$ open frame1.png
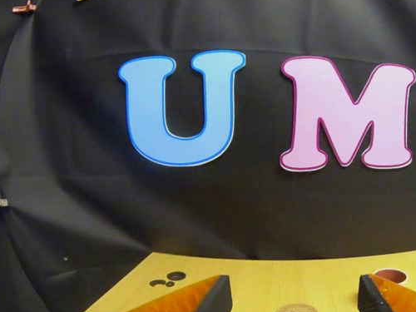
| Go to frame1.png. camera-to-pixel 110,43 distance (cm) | 66.3 |
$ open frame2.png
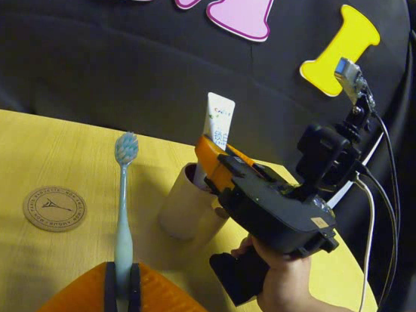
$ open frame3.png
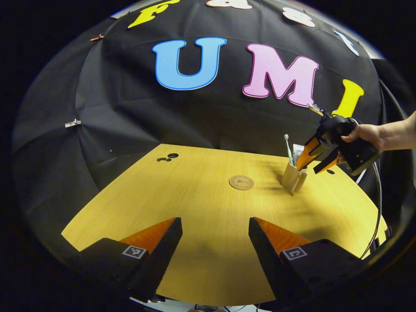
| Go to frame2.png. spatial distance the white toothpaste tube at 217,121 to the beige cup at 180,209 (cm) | 13.8 |
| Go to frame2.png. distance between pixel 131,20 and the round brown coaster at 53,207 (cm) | 38.1 |
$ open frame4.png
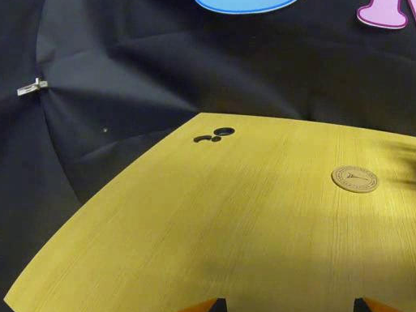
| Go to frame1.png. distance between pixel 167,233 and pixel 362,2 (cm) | 92.3 |
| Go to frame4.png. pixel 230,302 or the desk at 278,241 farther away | desk at 278,241 |
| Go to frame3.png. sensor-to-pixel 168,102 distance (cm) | 58.7 |
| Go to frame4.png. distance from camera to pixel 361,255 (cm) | 25.8 |
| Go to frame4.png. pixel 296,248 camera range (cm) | 29.2 |
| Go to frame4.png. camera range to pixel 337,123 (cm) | 64.8 |
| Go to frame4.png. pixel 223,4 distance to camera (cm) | 52.8 |
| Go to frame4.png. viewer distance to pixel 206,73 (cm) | 68.0 |
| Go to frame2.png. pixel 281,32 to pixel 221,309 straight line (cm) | 57.5 |
